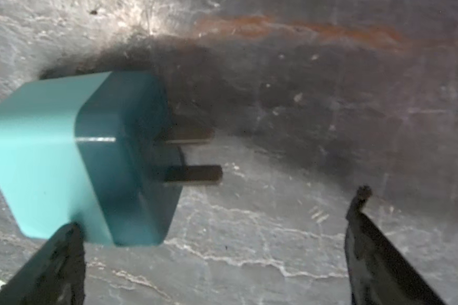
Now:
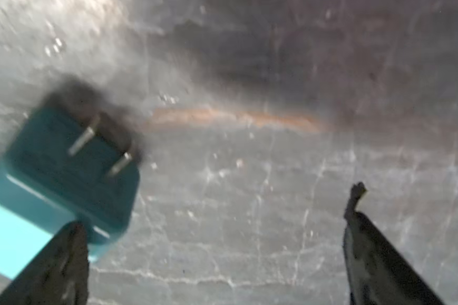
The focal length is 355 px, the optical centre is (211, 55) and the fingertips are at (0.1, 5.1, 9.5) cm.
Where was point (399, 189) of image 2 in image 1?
out of view
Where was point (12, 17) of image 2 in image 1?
out of view
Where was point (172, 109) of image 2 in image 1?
[217, 17]
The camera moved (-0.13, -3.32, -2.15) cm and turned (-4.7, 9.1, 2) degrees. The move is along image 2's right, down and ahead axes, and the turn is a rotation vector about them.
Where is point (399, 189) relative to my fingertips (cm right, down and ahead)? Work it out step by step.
Same point in image 1: out of view, so can't triangulate
Depth: about 12.9 cm
Right of the camera: about 6.8 cm
Down from the camera: about 4.6 cm
From the fingertips = (right, down, depth) - fingertips = (6.8, 4.6, 12.9) - (0.1, 5.1, 9.5) = (6.7, -0.5, 3.4) cm
Is that point where the fingertips would close? no
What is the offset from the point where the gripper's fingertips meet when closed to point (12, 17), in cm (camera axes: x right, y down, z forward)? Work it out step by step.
Same point in image 1: out of view, so can't triangulate
Depth: about 10.1 cm
Right of the camera = (x - centre x) * depth / focal length = (12 - 211) * 10.1 / 355 = -5.7 cm
Down from the camera = (y - centre y) * depth / focal length = (17 - 55) * 10.1 / 355 = -1.1 cm
From the fingertips = (right, down, depth) - fingertips = (-5.7, -1.1, 10.1) - (0.1, 5.1, 9.5) = (-5.8, -6.2, 0.6) cm
Is that point where the fingertips would close? no
